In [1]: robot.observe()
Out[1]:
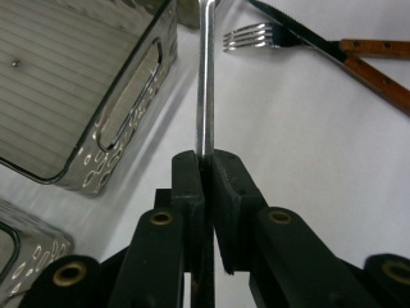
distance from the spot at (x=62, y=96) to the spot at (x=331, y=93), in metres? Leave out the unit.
0.235

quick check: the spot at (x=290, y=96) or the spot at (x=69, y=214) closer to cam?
spot at (x=69, y=214)

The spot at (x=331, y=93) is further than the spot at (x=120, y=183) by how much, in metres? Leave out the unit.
0.035

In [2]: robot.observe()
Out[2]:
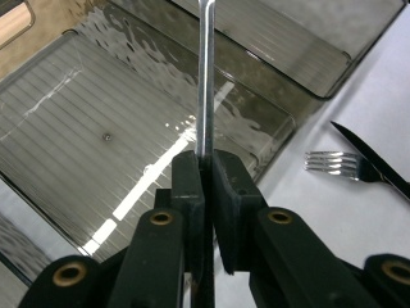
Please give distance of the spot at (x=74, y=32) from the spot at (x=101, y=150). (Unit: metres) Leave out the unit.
0.149

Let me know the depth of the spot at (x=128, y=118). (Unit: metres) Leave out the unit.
0.267

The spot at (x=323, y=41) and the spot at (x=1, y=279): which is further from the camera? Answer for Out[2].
spot at (x=323, y=41)

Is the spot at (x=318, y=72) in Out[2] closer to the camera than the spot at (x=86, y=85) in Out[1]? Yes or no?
no

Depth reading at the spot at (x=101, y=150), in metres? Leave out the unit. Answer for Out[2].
0.250

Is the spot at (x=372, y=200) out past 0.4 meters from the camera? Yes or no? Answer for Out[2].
no

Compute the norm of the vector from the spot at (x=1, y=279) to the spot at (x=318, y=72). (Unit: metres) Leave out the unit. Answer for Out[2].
0.358

